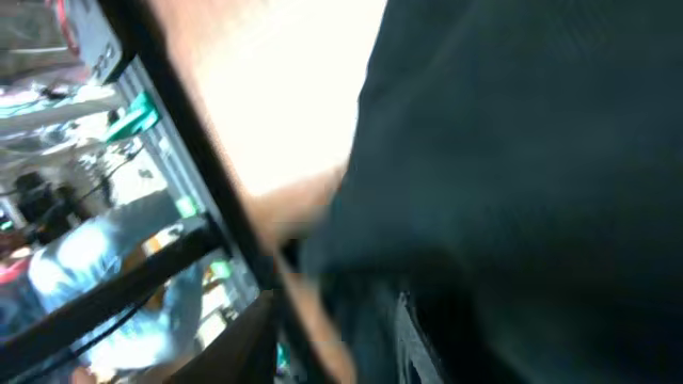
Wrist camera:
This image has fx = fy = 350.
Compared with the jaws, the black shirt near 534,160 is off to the right.
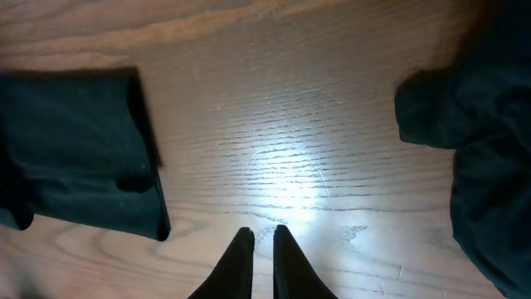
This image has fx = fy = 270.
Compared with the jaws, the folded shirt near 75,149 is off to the left.
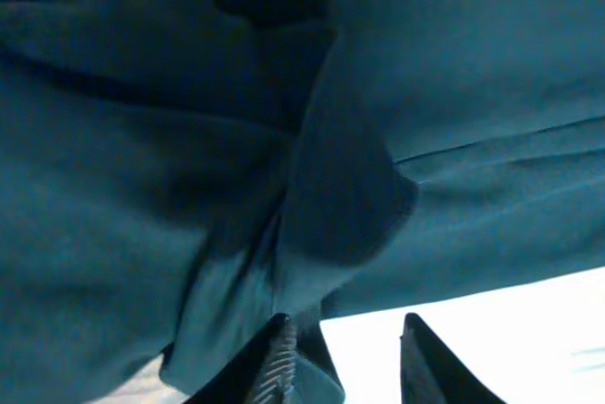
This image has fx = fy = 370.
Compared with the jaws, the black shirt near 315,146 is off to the left.
